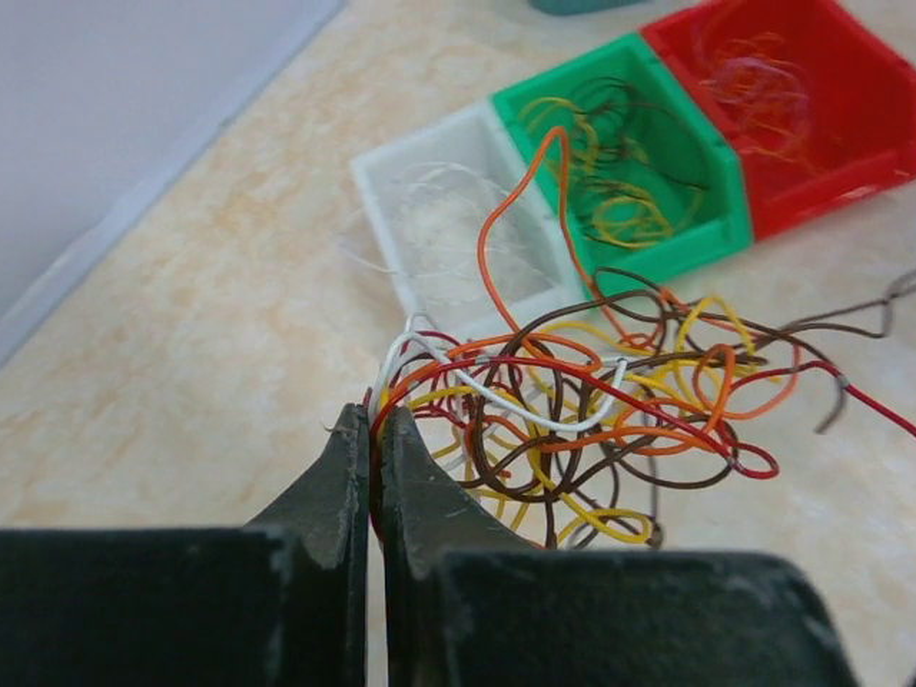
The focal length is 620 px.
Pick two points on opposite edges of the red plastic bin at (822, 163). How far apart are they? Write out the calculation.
Actual span: about 11.8 cm
Edge pixels: (723, 134), (883, 45)
Span in the image = sqrt((883 - 723)^2 + (134 - 45)^2) = 183 px
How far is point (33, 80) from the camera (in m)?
0.54
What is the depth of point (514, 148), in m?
0.46
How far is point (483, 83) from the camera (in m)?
0.59
